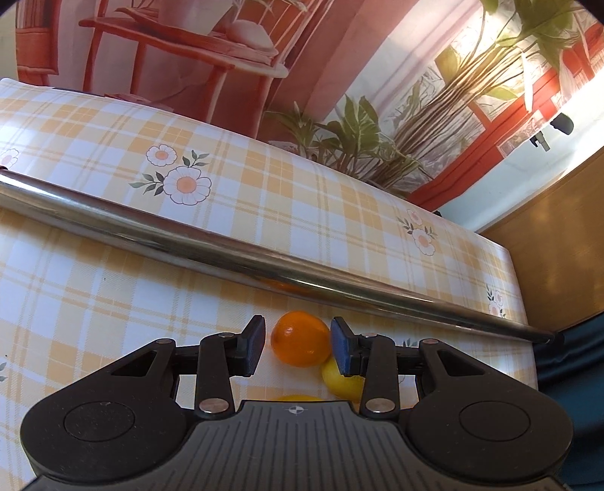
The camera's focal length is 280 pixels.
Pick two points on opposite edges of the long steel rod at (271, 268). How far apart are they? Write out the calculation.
Actual size ≈ 2.6 cm
Opposite edges: (265, 289), (276, 252)
Apparent size = √((276 − 265)² + (289 − 252)²) = 39 px
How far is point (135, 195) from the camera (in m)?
0.18
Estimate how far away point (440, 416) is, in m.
0.05
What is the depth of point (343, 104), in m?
0.49
